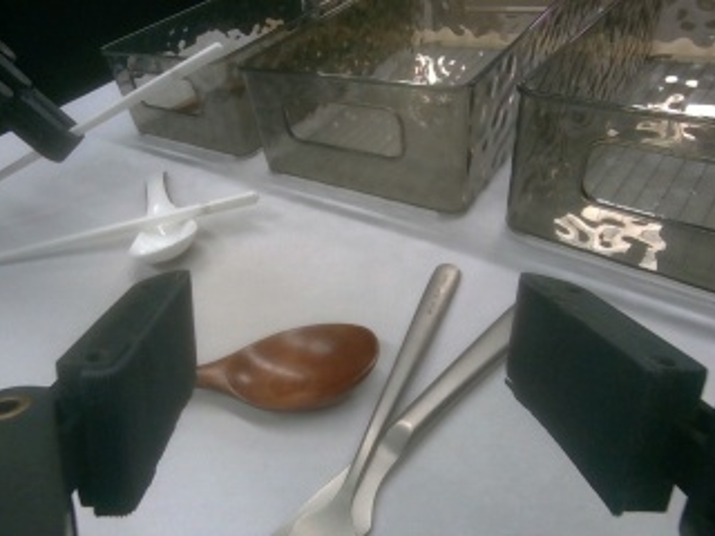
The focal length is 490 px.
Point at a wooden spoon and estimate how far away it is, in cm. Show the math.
Position in the image: (293, 374)
Opposite edges: (287, 331), (287, 409)
Size in pixels = 409 - 331 = 78 px
Real size: about 3.3 cm
Distance from the camera = focal length * real size / size in pixels = 490 * 3.3 / 78 = 20.7 cm
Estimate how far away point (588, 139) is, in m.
0.200
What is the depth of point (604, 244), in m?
0.226
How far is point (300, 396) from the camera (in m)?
0.192
